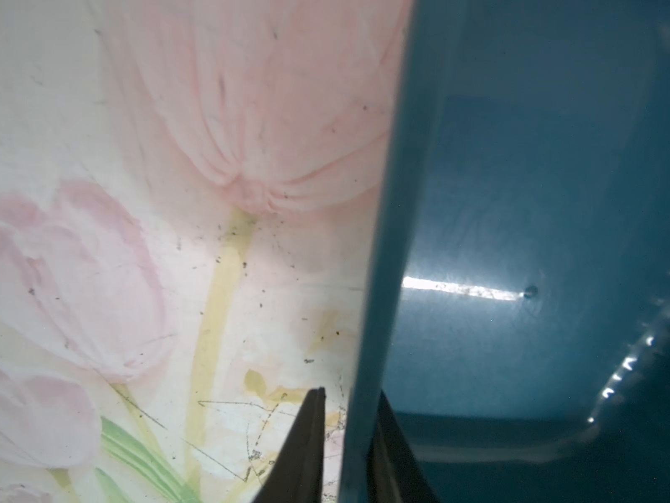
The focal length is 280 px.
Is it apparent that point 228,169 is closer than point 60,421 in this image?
Yes

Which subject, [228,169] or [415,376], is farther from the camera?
[415,376]

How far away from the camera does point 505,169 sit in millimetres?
99

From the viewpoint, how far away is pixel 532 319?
0.127 m

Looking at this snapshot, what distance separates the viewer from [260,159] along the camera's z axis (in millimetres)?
105

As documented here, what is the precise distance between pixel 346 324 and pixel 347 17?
0.114 m

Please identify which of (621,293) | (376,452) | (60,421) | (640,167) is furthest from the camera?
(60,421)

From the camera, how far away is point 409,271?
121 millimetres

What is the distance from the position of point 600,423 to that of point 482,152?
0.164 metres

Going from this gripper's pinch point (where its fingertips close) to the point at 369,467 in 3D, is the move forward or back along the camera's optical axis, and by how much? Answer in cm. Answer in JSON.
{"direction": "back", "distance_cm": 1.9}

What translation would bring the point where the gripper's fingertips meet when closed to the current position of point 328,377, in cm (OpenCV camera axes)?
(-0.7, 1.5, 5.8)

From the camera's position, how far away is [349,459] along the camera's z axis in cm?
7.7

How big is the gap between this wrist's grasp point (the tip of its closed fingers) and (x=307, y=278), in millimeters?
51

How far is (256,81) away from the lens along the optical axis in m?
0.094

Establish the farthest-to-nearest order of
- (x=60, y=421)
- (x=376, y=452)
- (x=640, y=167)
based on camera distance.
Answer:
(x=60, y=421)
(x=640, y=167)
(x=376, y=452)

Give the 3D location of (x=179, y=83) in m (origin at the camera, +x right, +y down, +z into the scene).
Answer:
(-0.052, -0.052, 0.095)

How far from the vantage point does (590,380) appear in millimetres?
141

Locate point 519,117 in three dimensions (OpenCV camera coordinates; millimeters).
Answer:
(63, -42, 92)

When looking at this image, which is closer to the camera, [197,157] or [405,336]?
[197,157]

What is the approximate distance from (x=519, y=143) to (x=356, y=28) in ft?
0.216

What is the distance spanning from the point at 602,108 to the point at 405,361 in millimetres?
122

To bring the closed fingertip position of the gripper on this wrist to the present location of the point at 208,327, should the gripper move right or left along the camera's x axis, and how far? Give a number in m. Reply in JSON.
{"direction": "left", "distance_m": 0.065}

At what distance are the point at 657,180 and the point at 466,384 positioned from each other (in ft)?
0.369

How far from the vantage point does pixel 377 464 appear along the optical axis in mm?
73

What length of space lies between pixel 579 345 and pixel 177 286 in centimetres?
19.0

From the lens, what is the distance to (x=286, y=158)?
10.4cm

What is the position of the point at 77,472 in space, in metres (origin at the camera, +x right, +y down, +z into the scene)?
(-0.172, 0.138, 0.198)
